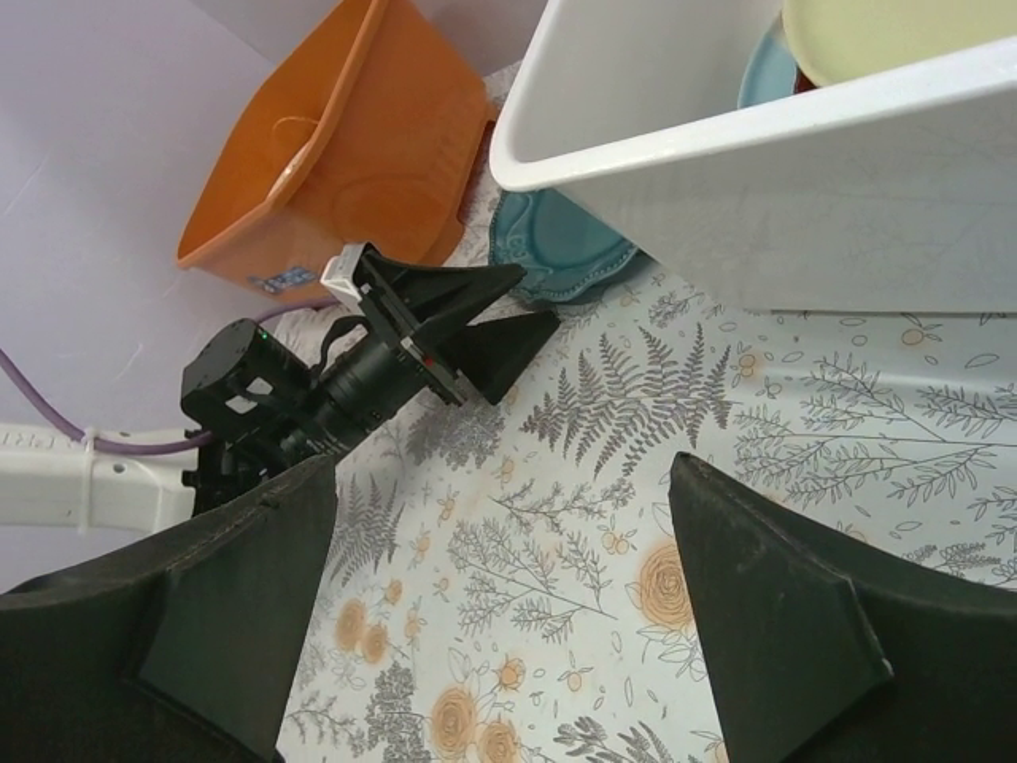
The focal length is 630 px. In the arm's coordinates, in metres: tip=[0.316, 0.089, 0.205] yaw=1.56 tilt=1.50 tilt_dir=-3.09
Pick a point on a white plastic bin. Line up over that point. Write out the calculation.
White plastic bin: pixel (863, 194)
Where the gripper would land: (811, 618)
Error right in the picture ~ 0.088 m
Error up in the picture ~ 0.089 m
Picture right, in the arm's axes = (cos(yaw), sin(yaw)) = (cos(1.56), sin(1.56)) = (0.011, 1.000)
Picture up, in the arm's axes = (-sin(yaw), cos(yaw)) = (-1.000, 0.011)
Move = error right * picture right + error up * picture up = 0.088 * (0.011, 1.000) + 0.089 * (-1.000, 0.011) = (-0.088, 0.089) m
New position = tip + move = (0.316, 0.089) + (-0.088, 0.089) = (0.228, 0.178) m
Length of the move = sqrt((-0.088)**2 + 0.089**2) = 0.125 m
Lined up to begin with (within 0.02 m)? 0.125 >= 0.02, so no
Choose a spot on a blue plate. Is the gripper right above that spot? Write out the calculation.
Blue plate: pixel (566, 250)
Where the gripper would land: (811, 618)
Error right in the picture ~ -0.102 m
Error up in the picture ~ 0.285 m
Picture right, in the arm's axes = (cos(yaw), sin(yaw)) = (cos(1.56), sin(1.56)) = (0.011, 1.000)
Picture up, in the arm's axes = (-sin(yaw), cos(yaw)) = (-1.000, 0.011)
Move = error right * picture right + error up * picture up = -0.102 * (0.011, 1.000) + 0.285 * (-1.000, 0.011) = (-0.286, -0.099) m
New position = tip + move = (0.316, 0.089) + (-0.286, -0.099) = (0.030, -0.010) m
Length of the move = sqrt((-0.286)**2 + (-0.099)**2) = 0.303 m
Lined up (within 0.02 m)? 0.303 >= 0.02, so no
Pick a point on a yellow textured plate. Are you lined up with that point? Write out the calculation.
Yellow textured plate: pixel (842, 40)
Where the gripper would land: (811, 618)
Error right in the picture ~ 0.104 m
Error up in the picture ~ 0.169 m
Picture right, in the arm's axes = (cos(yaw), sin(yaw)) = (cos(1.56), sin(1.56)) = (0.011, 1.000)
Picture up, in the arm's axes = (-sin(yaw), cos(yaw)) = (-1.000, 0.011)
Move = error right * picture right + error up * picture up = 0.104 * (0.011, 1.000) + 0.169 * (-1.000, 0.011) = (-0.168, 0.106) m
New position = tip + move = (0.316, 0.089) + (-0.168, 0.106) = (0.148, 0.195) m
Length of the move = sqrt((-0.168)**2 + 0.106**2) = 0.199 m
Lined up (within 0.02 m)? 0.199 >= 0.02, so no
